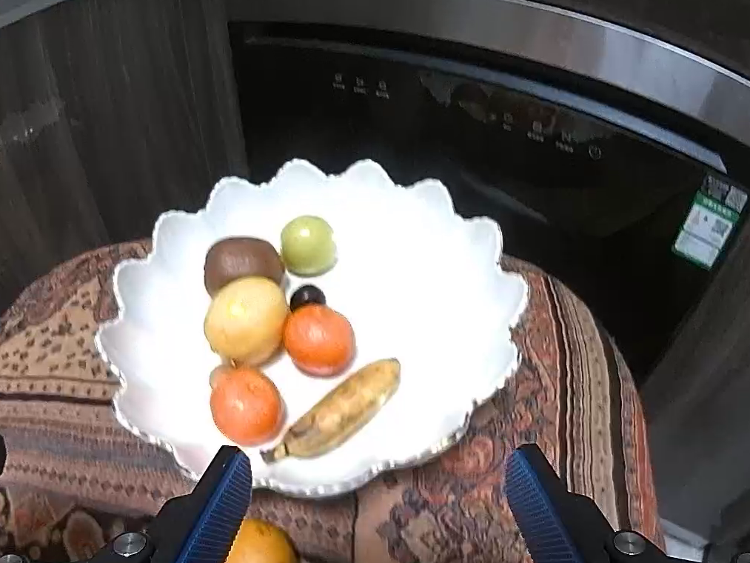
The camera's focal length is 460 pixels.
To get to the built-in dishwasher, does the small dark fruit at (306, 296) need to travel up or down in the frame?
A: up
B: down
A

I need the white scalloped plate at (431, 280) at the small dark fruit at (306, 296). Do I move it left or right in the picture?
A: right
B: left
B

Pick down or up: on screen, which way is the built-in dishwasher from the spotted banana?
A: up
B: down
A

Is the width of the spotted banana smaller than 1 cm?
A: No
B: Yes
A

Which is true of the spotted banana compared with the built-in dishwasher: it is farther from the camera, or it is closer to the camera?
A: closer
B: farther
A

